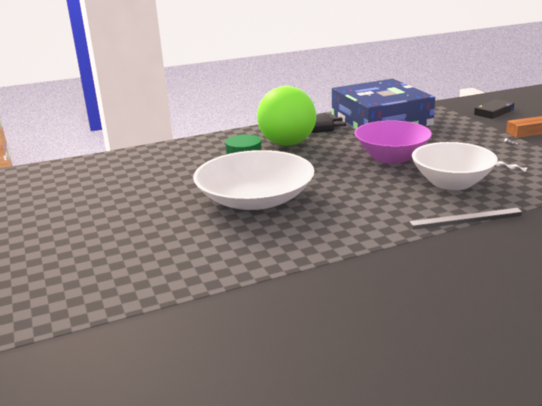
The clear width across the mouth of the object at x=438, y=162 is 8.0 cm.
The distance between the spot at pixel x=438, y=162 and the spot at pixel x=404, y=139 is 8.0 cm.
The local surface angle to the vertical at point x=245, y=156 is 32 degrees.
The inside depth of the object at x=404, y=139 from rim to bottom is 2.8 cm.
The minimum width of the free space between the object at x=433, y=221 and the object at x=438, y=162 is 4.5 cm.
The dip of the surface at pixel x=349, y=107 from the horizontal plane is 90 degrees.
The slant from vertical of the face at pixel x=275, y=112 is 25 degrees.
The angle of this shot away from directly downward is 64 degrees.
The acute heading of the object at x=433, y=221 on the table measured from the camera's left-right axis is 10 degrees.
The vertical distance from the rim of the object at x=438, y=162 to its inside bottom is 2.7 cm.
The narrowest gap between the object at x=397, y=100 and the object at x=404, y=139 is 2.8 cm.
